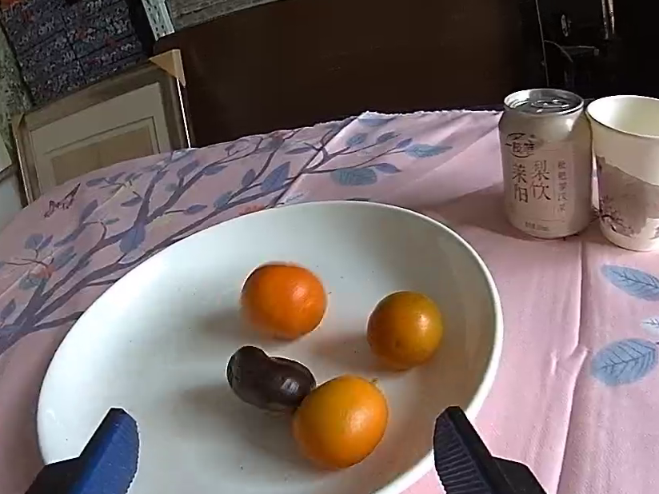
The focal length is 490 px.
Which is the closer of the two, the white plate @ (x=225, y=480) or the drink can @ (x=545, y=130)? Should be the white plate.
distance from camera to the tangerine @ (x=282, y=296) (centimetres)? Around 25.9 centimetres.
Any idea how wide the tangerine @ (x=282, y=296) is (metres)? About 0.046 metres.
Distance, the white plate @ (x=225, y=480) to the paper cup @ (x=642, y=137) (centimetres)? That's roughly 28.0 centimetres.
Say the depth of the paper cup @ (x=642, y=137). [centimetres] The camera is 20.8 centimetres from the paper cup @ (x=642, y=137).
